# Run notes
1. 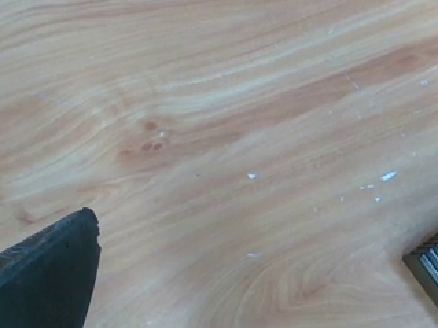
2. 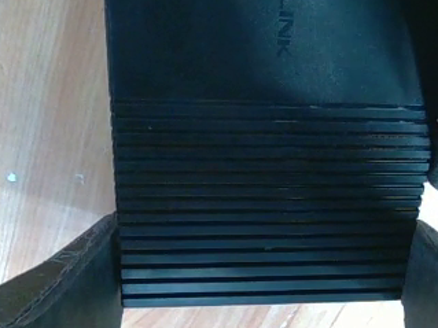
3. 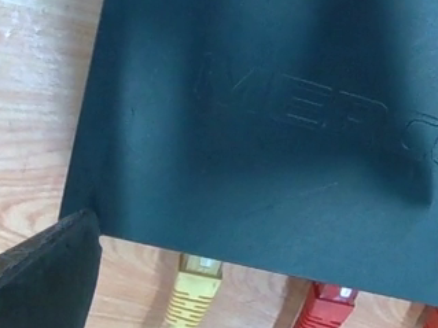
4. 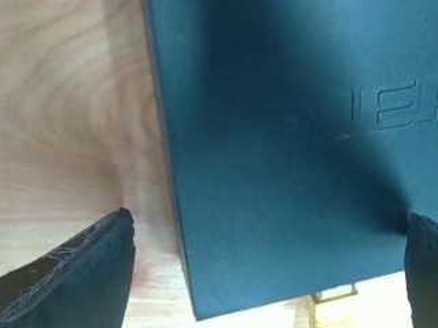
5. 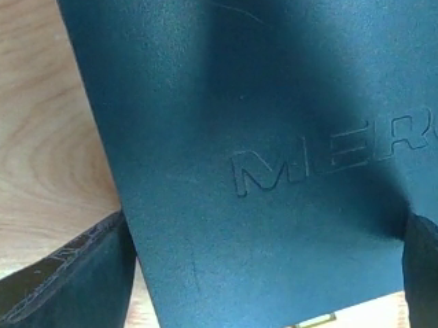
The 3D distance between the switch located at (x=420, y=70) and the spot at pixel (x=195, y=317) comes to 0.077 m.
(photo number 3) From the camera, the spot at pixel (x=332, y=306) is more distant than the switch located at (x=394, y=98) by 0.041 m.
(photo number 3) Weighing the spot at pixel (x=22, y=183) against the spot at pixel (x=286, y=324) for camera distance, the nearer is the spot at pixel (x=22, y=183).
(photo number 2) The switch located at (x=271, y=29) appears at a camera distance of 0.105 m.
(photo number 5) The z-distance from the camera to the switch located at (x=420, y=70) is 0.121 m.
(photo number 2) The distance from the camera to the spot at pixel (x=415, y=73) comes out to 0.110 m.
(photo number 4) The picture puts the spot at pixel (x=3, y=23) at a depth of 0.129 m.
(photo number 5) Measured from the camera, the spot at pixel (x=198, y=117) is 0.116 m away.
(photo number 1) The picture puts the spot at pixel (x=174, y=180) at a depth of 0.307 m.
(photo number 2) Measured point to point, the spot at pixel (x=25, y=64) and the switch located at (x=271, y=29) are 0.060 m apart.
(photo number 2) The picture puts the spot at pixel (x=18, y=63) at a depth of 0.134 m.
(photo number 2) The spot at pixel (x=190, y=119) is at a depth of 0.113 m.
